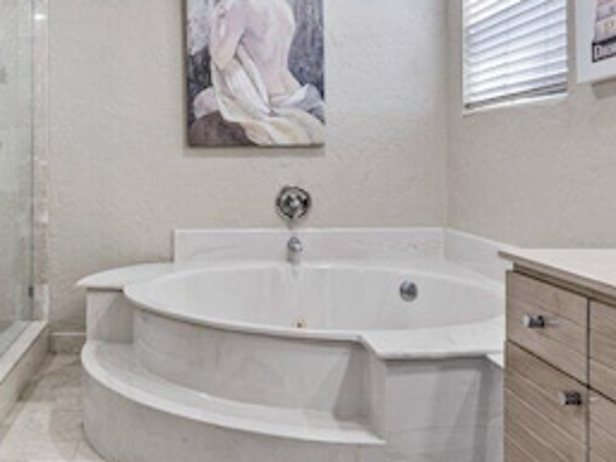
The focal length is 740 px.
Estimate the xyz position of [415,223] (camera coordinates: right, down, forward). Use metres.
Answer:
(0.54, -0.05, 3.85)

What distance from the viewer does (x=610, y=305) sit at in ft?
4.47

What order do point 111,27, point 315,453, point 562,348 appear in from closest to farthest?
point 562,348 < point 315,453 < point 111,27

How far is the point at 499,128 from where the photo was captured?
3.14 metres

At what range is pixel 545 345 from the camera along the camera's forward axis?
1.60m

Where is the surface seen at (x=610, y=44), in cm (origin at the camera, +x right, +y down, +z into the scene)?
(90, -56, 221)

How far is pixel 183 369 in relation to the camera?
268 cm

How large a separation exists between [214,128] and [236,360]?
1.48 meters

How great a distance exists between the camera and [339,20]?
3.66 metres

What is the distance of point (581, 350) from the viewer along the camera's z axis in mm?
1461

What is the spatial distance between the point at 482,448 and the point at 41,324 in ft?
7.80

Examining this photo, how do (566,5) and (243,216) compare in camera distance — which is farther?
(243,216)

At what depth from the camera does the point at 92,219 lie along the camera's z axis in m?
3.74

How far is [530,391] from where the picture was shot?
1680 millimetres

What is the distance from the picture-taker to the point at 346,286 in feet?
11.4

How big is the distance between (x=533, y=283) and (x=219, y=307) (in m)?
2.01

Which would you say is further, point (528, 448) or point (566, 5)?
point (566, 5)

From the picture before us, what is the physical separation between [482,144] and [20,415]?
2.25 meters

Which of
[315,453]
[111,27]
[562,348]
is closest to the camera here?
[562,348]

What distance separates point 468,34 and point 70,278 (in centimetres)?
230

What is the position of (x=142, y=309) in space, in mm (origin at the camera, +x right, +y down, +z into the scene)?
(-634, 289, 2858)

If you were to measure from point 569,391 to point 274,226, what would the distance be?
7.83 ft
